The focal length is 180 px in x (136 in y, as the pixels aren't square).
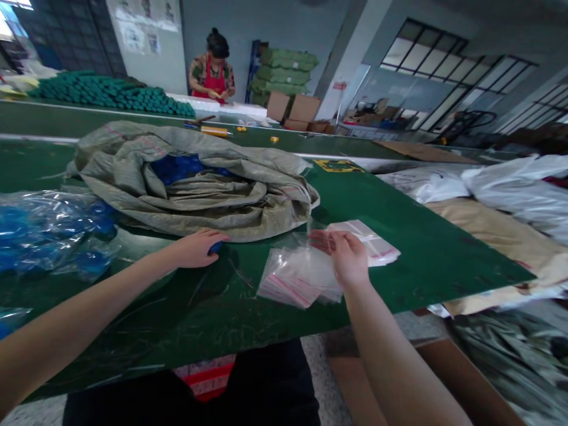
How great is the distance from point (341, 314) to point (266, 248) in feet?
0.753

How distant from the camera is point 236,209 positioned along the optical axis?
0.545m

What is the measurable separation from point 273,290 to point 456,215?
123.4 centimetres

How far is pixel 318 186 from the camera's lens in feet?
2.757

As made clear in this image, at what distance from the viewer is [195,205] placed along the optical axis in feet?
1.581

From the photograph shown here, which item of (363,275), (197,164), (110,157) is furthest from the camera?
(197,164)

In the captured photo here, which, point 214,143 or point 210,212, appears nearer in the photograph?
point 210,212

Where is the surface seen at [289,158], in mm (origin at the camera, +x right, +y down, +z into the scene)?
(17, -323, 849)

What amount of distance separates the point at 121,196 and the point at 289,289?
1.623ft

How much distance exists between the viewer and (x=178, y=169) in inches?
25.01

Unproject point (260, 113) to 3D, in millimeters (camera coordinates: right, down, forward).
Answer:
(-266, -1395, 1961)

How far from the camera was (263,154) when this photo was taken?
0.852 m

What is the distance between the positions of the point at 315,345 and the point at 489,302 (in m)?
0.858

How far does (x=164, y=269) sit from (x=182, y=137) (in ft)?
2.077

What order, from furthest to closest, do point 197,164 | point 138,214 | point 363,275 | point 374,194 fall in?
point 374,194, point 197,164, point 138,214, point 363,275

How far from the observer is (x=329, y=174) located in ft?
3.272

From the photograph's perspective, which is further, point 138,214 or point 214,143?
point 214,143

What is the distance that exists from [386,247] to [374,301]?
259 mm

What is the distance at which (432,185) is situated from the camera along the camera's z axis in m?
1.146

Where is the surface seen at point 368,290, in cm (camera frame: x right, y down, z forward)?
(12.7, 15.8, 30.3)

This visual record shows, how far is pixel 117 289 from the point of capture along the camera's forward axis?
0.223m

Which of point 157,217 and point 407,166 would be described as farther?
point 407,166

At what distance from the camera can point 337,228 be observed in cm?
54.4
